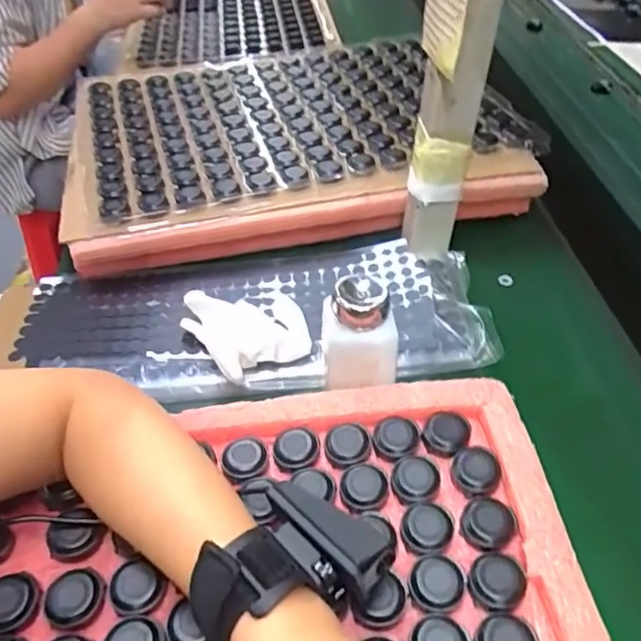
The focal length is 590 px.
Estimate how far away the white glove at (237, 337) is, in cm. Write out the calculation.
Edges: (180, 326), (307, 326)
Physical span ~ 11.1 cm
Span in pixels = 307 - 180 = 127 px
Distance = focal length * physical span / span in pixels = 590 * 11.1 / 127 = 51.6 cm
